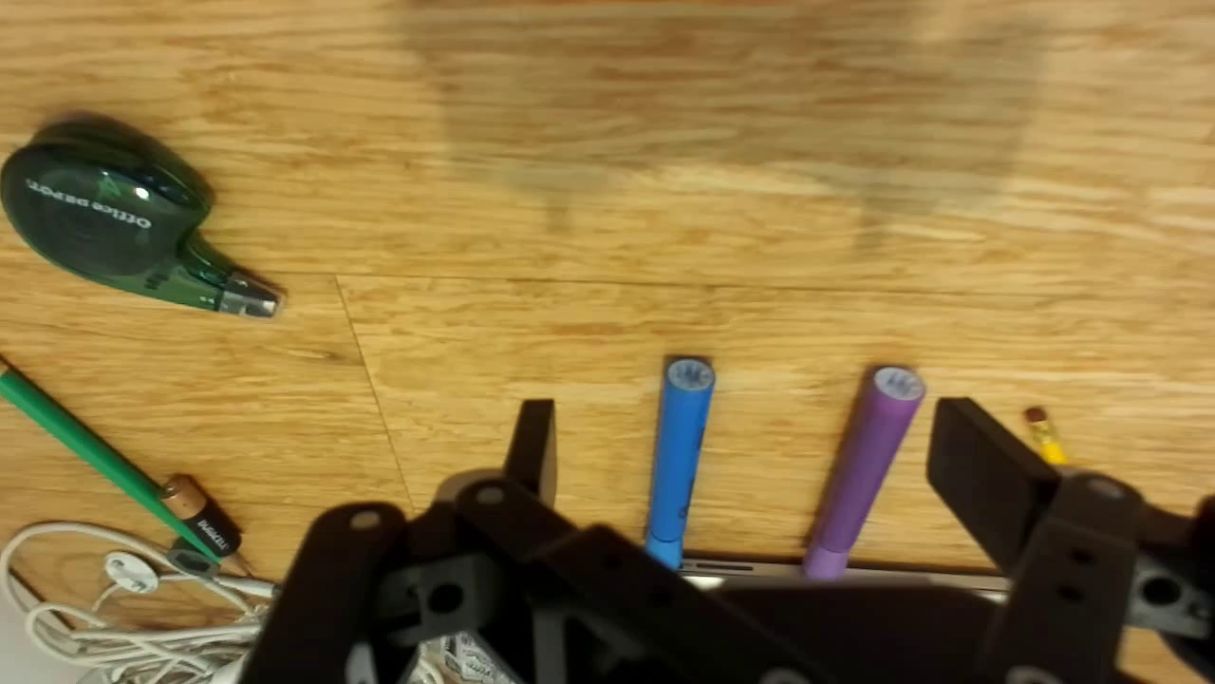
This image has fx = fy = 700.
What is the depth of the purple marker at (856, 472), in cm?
24.9
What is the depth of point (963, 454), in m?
0.145
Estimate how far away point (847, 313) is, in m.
0.232
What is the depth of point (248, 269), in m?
0.247
